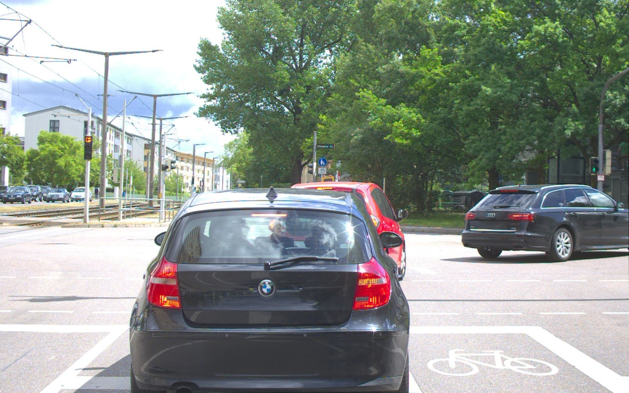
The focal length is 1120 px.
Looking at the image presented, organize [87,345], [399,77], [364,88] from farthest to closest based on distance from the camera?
1. [364,88]
2. [399,77]
3. [87,345]

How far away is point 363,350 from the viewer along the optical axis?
6213mm

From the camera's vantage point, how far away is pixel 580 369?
29.4 feet

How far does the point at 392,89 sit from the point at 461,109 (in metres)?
7.93

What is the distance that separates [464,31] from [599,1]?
12.6 m

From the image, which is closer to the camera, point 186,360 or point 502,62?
point 186,360

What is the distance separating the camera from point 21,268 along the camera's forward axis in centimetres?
1793

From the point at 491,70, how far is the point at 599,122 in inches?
380

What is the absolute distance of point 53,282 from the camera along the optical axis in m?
15.6

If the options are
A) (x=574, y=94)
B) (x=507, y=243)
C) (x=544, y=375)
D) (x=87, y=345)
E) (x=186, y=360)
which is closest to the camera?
(x=186, y=360)

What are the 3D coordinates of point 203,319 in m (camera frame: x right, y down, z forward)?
(-0.60, 0.70, 6.23)

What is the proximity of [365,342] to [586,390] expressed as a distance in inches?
105

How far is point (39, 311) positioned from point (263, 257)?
625cm

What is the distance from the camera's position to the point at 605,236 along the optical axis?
21.5 m

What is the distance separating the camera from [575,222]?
2096 centimetres

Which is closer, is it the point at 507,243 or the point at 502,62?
the point at 507,243

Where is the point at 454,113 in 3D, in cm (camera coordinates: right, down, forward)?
(618, -343, 4876)

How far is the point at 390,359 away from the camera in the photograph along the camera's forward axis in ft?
20.4

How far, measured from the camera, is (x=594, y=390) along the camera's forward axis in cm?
818

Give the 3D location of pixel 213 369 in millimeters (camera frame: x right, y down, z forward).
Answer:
(-561, 992, 6345)

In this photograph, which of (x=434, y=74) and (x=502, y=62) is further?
(x=434, y=74)

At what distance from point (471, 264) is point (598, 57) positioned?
85.7 feet

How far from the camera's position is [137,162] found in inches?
1871
